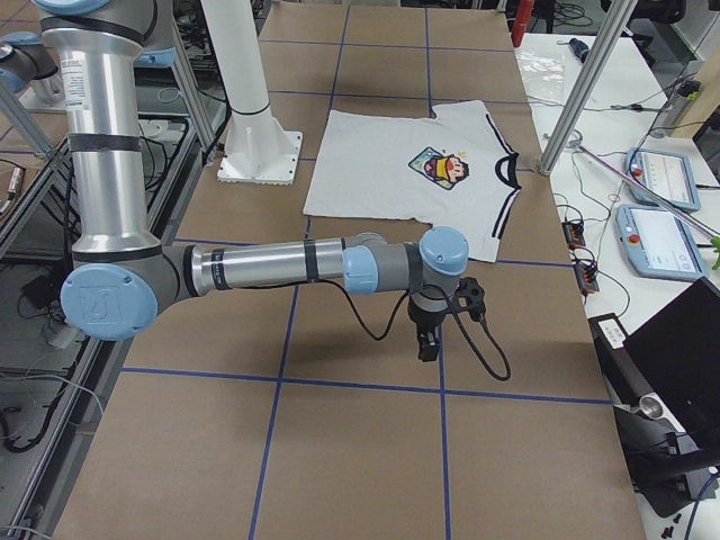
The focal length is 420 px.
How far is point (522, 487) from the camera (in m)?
0.89
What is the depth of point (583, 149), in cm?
169.3
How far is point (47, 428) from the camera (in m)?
1.65
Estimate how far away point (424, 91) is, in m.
1.74
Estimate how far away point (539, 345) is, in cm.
108.1
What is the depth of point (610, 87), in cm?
194.6
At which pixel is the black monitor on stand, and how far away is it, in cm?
(668, 437), 99.4 cm
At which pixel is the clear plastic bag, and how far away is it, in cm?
(547, 77), 197.1 cm
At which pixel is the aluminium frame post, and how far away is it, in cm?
(618, 19), 101.3 cm
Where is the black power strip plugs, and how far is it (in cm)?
(586, 273), 129.2 cm
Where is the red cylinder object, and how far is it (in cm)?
(522, 18), 202.0 cm
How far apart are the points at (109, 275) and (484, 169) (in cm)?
124.0
